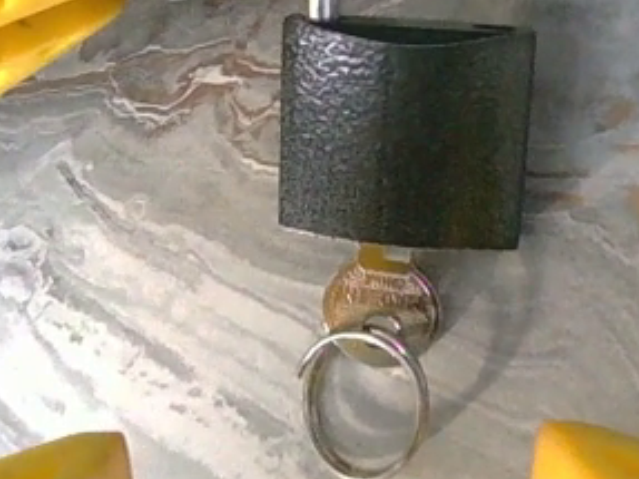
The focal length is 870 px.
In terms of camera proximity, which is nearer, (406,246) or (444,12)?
(406,246)

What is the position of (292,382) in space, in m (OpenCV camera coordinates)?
(-0.004, 0.021, 0.133)

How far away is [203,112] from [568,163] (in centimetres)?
6.7

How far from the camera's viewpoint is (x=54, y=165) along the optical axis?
17.3 cm

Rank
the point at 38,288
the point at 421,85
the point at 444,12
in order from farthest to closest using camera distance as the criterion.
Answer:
the point at 38,288 > the point at 444,12 > the point at 421,85

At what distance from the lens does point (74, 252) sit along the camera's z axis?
0.17 m

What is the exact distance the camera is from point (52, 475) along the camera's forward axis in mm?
83

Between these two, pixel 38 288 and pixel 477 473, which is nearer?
pixel 477 473

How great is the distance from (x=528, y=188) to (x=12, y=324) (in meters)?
0.10

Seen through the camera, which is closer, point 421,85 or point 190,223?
point 421,85

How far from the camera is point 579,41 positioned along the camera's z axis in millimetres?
118

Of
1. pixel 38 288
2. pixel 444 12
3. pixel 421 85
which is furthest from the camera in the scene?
pixel 38 288

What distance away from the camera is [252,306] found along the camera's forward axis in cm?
14.0

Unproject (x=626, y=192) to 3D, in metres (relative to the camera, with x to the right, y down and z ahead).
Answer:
(0.039, -0.006, 0.111)

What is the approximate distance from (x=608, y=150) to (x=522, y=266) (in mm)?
19

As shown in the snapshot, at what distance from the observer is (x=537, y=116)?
0.393 ft

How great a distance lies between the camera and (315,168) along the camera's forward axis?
109 mm

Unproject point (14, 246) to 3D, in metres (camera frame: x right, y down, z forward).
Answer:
(-0.061, 0.001, 0.175)

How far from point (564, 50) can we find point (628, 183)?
0.85 inches

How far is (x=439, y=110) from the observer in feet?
0.34

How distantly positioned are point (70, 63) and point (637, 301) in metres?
0.12

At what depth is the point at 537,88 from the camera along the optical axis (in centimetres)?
12.0
